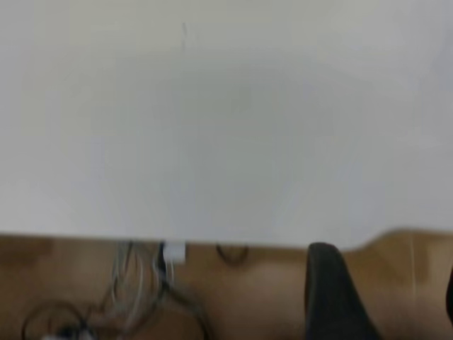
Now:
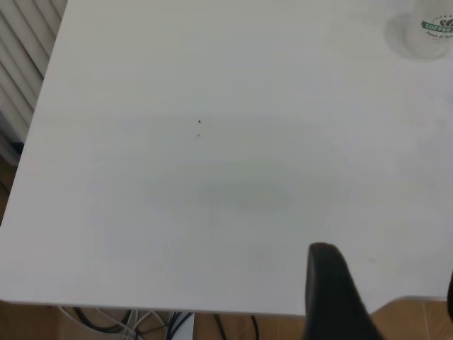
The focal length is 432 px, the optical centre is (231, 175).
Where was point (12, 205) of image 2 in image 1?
out of view
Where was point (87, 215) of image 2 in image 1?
[66, 145]
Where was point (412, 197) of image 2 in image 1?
[411, 124]
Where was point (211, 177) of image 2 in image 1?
[198, 103]
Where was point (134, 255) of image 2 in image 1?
[118, 187]
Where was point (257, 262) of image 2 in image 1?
[247, 194]
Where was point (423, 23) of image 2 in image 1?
out of view
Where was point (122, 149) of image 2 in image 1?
[99, 70]
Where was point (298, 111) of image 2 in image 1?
[294, 25]
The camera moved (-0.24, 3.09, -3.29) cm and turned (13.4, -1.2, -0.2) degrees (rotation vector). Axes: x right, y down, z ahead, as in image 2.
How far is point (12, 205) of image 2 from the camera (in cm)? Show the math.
Match in image 1: out of view, so can't triangulate
Depth ≈ 51.8 cm
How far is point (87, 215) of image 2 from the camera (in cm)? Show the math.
Match in image 1: (66, 145)
Lens distortion: small
Without the rotation = (66, 145) rotated by (-13.4, 1.2, 0.2) degrees = (74, 246)
Parallax in y = 246 − 215 = 31 px
Pixels from centre = 246 − 175 = 71 px
Depth = (focal length × move down − pixels from centre × move ahead) / parallax = (432 × 3.09 − 71 × (-3.29)) / 31 = (1334.88 − (-233.59)) / 31 = 1568.47 / 31 = 50.6 cm
